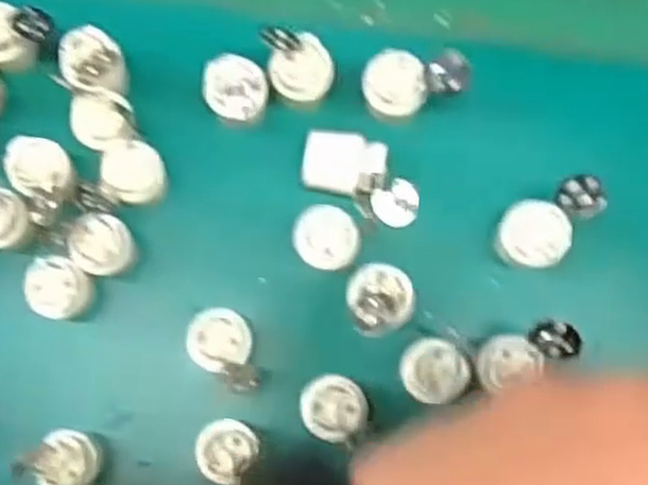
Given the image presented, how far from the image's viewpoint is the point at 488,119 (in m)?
0.339

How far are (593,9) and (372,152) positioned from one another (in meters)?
0.101

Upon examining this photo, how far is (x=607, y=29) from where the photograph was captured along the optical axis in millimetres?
333

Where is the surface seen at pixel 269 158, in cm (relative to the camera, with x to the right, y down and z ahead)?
(-2.2, -3.2, 33.4)

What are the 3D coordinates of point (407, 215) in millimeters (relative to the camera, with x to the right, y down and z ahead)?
(29, -9, 318)

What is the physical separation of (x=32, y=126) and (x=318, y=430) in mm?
164

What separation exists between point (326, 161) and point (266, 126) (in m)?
0.037

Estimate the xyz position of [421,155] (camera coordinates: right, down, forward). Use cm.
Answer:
(3.6, -3.3, 33.9)

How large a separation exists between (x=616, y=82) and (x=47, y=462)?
247 mm

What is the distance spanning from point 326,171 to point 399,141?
0.046 meters

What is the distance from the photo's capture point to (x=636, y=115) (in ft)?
1.099

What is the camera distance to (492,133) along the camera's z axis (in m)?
0.340

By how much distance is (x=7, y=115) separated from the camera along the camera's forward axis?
321mm

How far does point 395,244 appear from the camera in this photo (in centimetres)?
33.9

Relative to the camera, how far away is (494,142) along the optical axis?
0.340 m

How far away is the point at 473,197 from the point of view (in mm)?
343

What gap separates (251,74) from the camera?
0.989 feet
